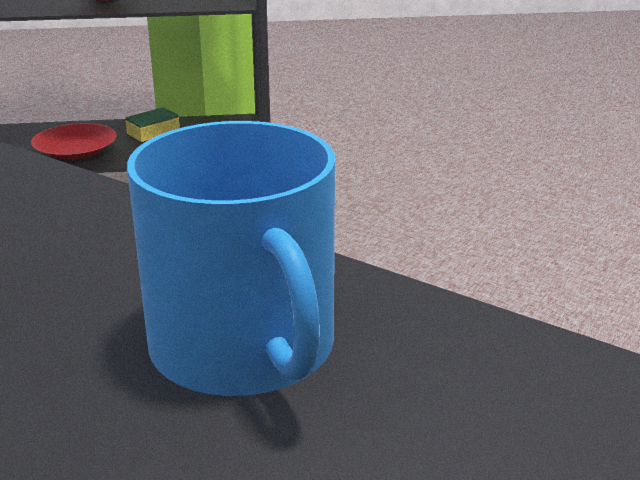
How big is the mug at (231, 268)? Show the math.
Real size: about 12.8 cm
Edge pixels: (231, 121), (231, 395)
Size in the image = 395 - 121 = 274 px
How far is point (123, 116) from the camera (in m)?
2.56
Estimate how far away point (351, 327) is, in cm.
43.1
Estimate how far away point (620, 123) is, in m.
2.51
